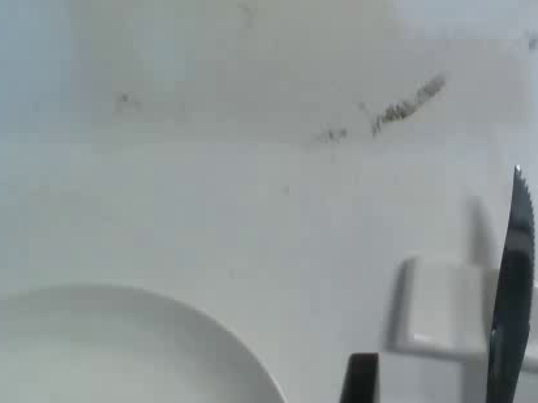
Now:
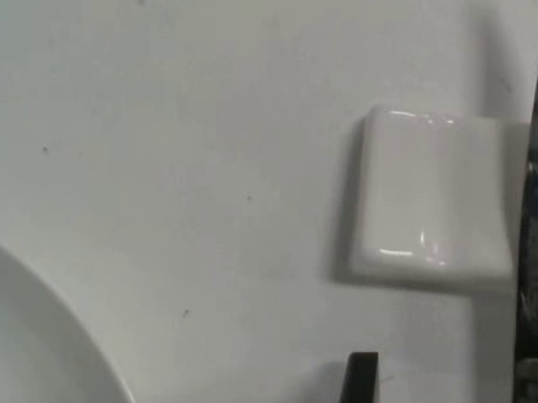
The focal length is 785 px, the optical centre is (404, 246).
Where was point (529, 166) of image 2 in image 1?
[497, 295]
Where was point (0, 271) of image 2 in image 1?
[221, 341]
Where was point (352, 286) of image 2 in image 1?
[397, 354]
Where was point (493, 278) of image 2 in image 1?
[475, 355]
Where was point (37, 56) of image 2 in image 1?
[230, 221]
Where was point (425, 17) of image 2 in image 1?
[442, 204]
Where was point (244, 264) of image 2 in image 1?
[338, 340]
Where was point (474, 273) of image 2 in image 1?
[465, 351]
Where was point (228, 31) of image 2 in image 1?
[334, 210]
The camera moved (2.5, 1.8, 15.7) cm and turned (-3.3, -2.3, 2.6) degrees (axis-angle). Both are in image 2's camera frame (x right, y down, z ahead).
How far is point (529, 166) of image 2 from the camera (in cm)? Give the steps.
In image 1: (497, 295)
Lens distortion: small
With the camera's turn undone = (497, 295) rotated by (3.3, 2.3, -2.6) degrees = (530, 245)
Parallax in y = 245 - 166 = 79 px
Pixels from centre = 245 - 246 = -1 px
Depth = (focal length · move down - pixels from centre · move ahead) / parallax = (785 · 1.8 - (-1) · 15.7) / 79 = (1413 - (-15.7)) / 79 = 1428.7 / 79 = 18.1 cm
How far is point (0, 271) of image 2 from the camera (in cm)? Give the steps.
In image 1: (221, 341)
Lens distortion: small
With the camera's turn undone = (221, 341) rotated by (3.3, 2.3, -2.6) degrees = (258, 302)
Parallax in x = 258 - 0 = 258 px
Pixels from centre = 258 - 404 = -146 px
Depth = (focal length · move right - pixels from centre · move ahead) / parallax = (785 · 2.5 - (-146) · 15.7) / 258 = (1962.5 - (-2292.2)) / 258 = 4254.7 / 258 = 16.5 cm
